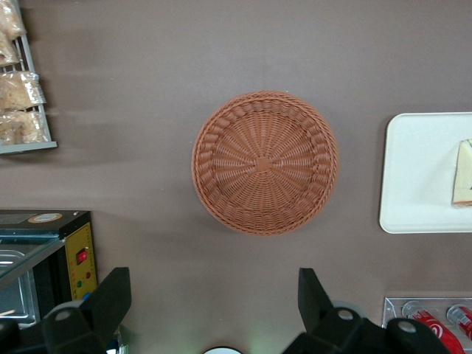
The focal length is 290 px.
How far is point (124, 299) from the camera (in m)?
0.141
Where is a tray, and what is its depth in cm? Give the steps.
Position in the image: (420, 172)
Edge pixels: (425, 113), (425, 232)
Apparent size = 232 - 113 = 119 px
Physical size ≈ 26.7 cm
Distance = focal length * physical size / apparent size = 290 * 26.7 / 119 = 65.1 cm
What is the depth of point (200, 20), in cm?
56.8
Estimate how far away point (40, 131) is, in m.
0.587
